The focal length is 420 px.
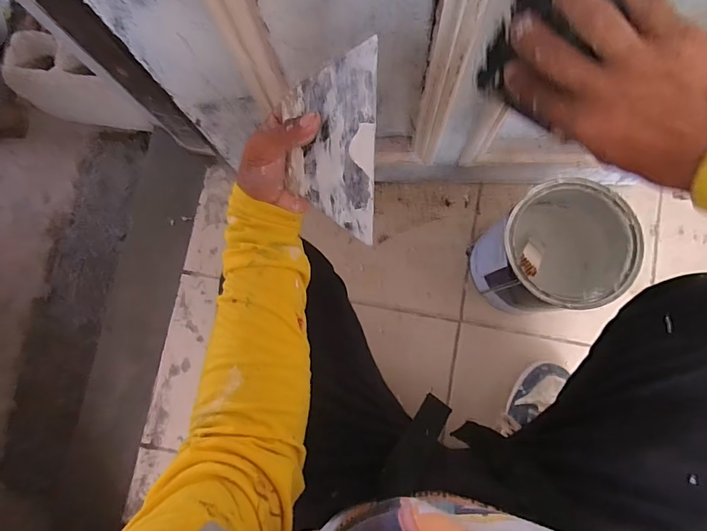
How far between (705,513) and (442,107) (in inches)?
16.89

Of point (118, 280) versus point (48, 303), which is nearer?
point (118, 280)

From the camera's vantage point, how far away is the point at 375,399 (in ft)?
1.482

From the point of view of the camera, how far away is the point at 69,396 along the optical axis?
3.242ft

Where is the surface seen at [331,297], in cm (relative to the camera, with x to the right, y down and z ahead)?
(-2.4, 3.5, 45.9)

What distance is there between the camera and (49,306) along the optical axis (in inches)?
40.64

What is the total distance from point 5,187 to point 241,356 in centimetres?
123.1

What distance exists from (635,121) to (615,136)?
0.039ft

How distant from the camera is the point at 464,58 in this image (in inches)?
15.03

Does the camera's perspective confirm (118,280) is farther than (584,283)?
Yes

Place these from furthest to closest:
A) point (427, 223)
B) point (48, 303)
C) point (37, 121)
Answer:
point (37, 121) > point (48, 303) > point (427, 223)

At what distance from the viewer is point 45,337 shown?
1037 millimetres

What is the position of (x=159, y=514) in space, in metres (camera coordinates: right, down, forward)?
(-0.114, 0.147, 0.246)

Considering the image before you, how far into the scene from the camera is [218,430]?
12.81 inches

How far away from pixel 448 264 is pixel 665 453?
17.32 inches

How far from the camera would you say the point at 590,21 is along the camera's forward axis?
230 mm

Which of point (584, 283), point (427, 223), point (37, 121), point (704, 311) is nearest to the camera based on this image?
point (704, 311)

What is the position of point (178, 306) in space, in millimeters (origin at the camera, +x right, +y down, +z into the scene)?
(-321, 75, 764)

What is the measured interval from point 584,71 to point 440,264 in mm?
508

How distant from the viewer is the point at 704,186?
0.778ft

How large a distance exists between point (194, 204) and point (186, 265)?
12.5cm

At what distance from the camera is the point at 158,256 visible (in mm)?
776
